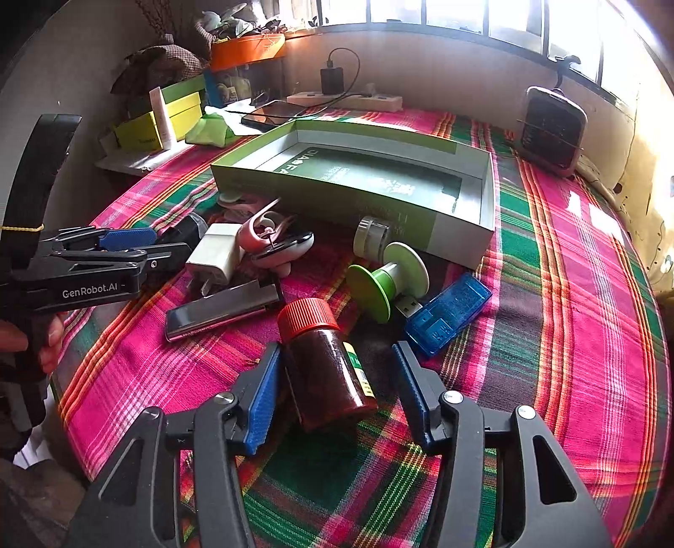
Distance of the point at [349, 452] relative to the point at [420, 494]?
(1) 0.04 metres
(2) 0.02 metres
(1)
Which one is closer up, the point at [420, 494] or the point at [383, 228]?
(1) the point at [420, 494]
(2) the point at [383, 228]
(1)
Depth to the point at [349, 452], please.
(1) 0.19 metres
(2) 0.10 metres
(2)
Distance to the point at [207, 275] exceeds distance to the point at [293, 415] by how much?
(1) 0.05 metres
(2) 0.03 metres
(1)
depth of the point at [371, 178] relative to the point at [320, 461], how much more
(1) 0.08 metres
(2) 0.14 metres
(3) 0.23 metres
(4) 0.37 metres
(2)
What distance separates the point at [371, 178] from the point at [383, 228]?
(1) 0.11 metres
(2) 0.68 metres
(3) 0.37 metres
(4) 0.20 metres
(1)
